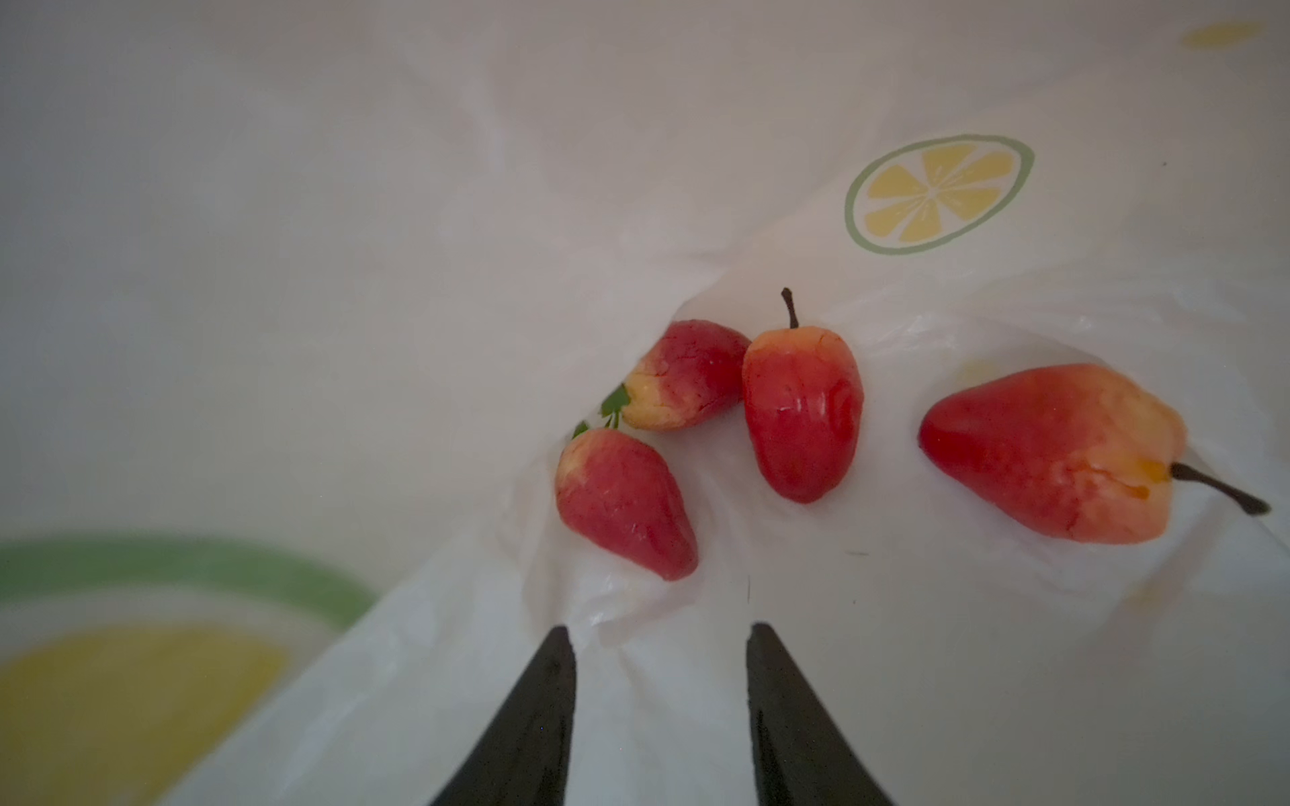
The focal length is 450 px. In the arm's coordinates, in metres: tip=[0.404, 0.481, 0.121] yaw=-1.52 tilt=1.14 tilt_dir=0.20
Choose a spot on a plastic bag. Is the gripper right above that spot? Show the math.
Plastic bag: pixel (908, 629)
Where the gripper would land: (739, 699)
Offset right in the image ≈ 0.065 m
Offset up in the image ≈ 0.019 m
Image right, in the arm's axes = (cos(yaw), sin(yaw)) = (cos(-1.52), sin(-1.52)) = (0.051, -0.999)
Image up, in the arm's axes = (-sin(yaw), cos(yaw)) = (0.999, 0.051)
Move = offset right × image right + offset up × image up = 0.065 × (0.051, -0.999) + 0.019 × (0.999, 0.051) = (0.022, -0.064) m
Target = tip + move = (0.404, 0.481) + (0.022, -0.064) = (0.426, 0.417) m
Distance to move = √(0.022² + (-0.064)²) = 0.068 m
Lined up (within 0.02 m)? 0.068 ≥ 0.02, so no
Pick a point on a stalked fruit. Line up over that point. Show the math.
Stalked fruit: pixel (803, 412)
Where the gripper would land: (739, 699)
Offset right in the image ≈ 0.043 m
Offset up in the image ≈ 0.087 m
Image right, in the arm's axes = (cos(yaw), sin(yaw)) = (cos(-1.52), sin(-1.52)) = (0.051, -0.999)
Image up, in the arm's axes = (-sin(yaw), cos(yaw)) = (0.999, 0.051)
Move = offset right × image right + offset up × image up = 0.043 × (0.051, -0.999) + 0.087 × (0.999, 0.051) = (0.089, -0.039) m
Target = tip + move = (0.404, 0.481) + (0.089, -0.039) = (0.493, 0.442) m
Distance to move = √(0.089² + (-0.039)²) = 0.097 m
Lined up already (within 0.02 m)? 0.097 ≥ 0.02, so no
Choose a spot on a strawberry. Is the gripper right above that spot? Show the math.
Strawberry: pixel (622, 502)
Where the gripper would land: (739, 699)
Offset right in the image ≈ -0.033 m
Offset up in the image ≈ 0.061 m
Image right, in the arm's axes = (cos(yaw), sin(yaw)) = (cos(-1.52), sin(-1.52)) = (0.051, -0.999)
Image up, in the arm's axes = (-sin(yaw), cos(yaw)) = (0.999, 0.051)
Move = offset right × image right + offset up × image up = -0.033 × (0.051, -0.999) + 0.061 × (0.999, 0.051) = (0.059, 0.036) m
Target = tip + move = (0.404, 0.481) + (0.059, 0.036) = (0.463, 0.517) m
Distance to move = √(0.059² + 0.036²) = 0.069 m
Lined up (within 0.02 m)? 0.069 ≥ 0.02, so no
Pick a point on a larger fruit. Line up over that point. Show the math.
Larger fruit: pixel (1053, 454)
Where the gripper would land: (739, 699)
Offset right in the image ≈ 0.117 m
Offset up in the image ≈ 0.056 m
Image right, in the arm's axes = (cos(yaw), sin(yaw)) = (cos(-1.52), sin(-1.52)) = (0.051, -0.999)
Image up, in the arm's axes = (-sin(yaw), cos(yaw)) = (0.999, 0.051)
Move = offset right × image right + offset up × image up = 0.117 × (0.051, -0.999) + 0.056 × (0.999, 0.051) = (0.062, -0.114) m
Target = tip + move = (0.404, 0.481) + (0.062, -0.114) = (0.466, 0.367) m
Distance to move = √(0.062² + (-0.114)²) = 0.130 m
Lined up already (within 0.02 m)? 0.130 ≥ 0.02, so no
